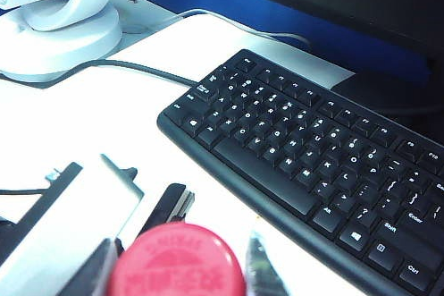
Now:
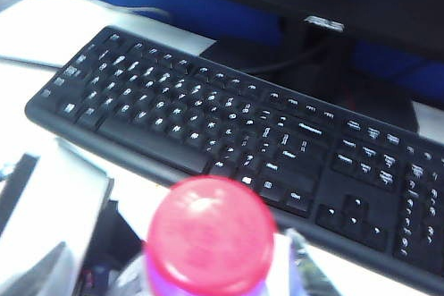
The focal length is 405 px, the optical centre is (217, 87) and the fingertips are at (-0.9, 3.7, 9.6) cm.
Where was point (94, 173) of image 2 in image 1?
[130, 191]
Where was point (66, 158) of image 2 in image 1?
[108, 173]
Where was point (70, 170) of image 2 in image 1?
[108, 184]
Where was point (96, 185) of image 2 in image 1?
[130, 201]
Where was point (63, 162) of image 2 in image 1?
[104, 176]
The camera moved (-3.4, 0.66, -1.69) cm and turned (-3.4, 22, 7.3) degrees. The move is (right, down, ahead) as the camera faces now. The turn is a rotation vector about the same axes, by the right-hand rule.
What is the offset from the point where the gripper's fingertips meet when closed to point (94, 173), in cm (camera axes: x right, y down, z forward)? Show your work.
Same point in image 1: (130, 191)
Lens distortion: small
With the camera's turn undone = (130, 191) rotated by (3.4, -22, -7.3) degrees = (-38, 204)
Disparity in x = -38 - 94 = -132 px
Pixels from centre = -38 - 217 = -255 px
Depth = (focal length · move right - pixels from centre · move ahead) / disparity = (405 · (-3.4) - (-255) · (-1.69)) / (-132) = (-1377 - 430.95) / (-132) = -1807.95 / (-132) = 13.7 cm
Right of the camera = (x - centre x) · depth / focal length = (94 - 217) · 13.7 / 405 = -4.2 cm
Down from the camera = (y - centre y) · depth / focal length = (173 - 87) · 13.7 / 405 = 2.9 cm
From the fingertips = (right, down, depth) - fingertips = (-4.2, 2.9, 13.7) - (-0.9, 3.7, 9.6) = (-3.3, -0.8, 4.1) cm
Would closing now pinch that exact spot? no
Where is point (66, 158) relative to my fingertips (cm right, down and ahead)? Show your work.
Same point in image 1: (108, 173)
Lens distortion: small
With the camera's turn undone = (108, 173) rotated by (3.4, -22, -7.3) degrees = (-71, 189)
Disparity in x = -71 - 66 = -137 px
Pixels from centre = -71 - 217 = -288 px
Depth = (focal length · move right - pixels from centre · move ahead) / disparity = (405 · (-3.4) - (-288) · (-1.69)) / (-137) = (-1377 - 486.72) / (-137) = -1863.72 / (-137) = 13.6 cm
Right of the camera = (x - centre x) · depth / focal length = (66 - 217) · 13.6 / 405 = -5.1 cm
Down from the camera = (y - centre y) · depth / focal length = (158 - 87) · 13.6 / 405 = 2.4 cm
From the fingertips = (right, down, depth) - fingertips = (-5.1, 2.4, 13.6) - (-0.9, 3.7, 9.6) = (-4.2, -1.3, 4.0) cm
Would closing now pinch that exact spot? no
